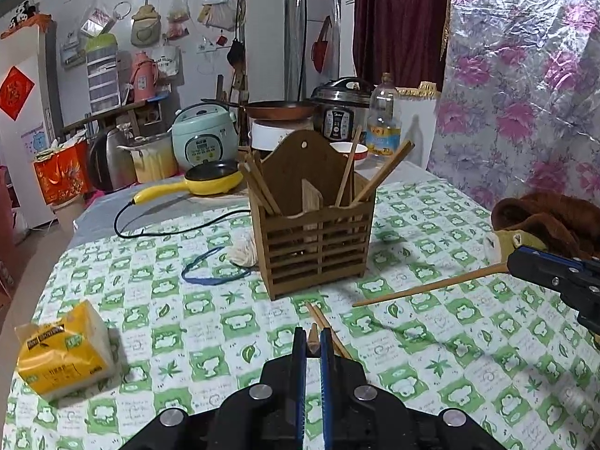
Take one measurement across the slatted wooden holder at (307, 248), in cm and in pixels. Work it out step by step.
Physical size ≈ 20.0 cm
Edges: (291, 134), (331, 281)
Size in pixels = sqrt((331 - 291)^2 + (281 - 134)^2) = 152 px
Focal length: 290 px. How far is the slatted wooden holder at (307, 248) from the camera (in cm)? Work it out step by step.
Distance from the camera = focal length * physical size / size in pixels = 290 * 20.0 / 152 = 38.2 cm
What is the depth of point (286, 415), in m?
0.07
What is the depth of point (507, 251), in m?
0.41
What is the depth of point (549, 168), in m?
0.47
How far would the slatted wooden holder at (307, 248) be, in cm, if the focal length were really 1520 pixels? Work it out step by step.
Distance from the camera = focal length * physical size / size in pixels = 1520 * 20.0 / 152 = 200.0 cm
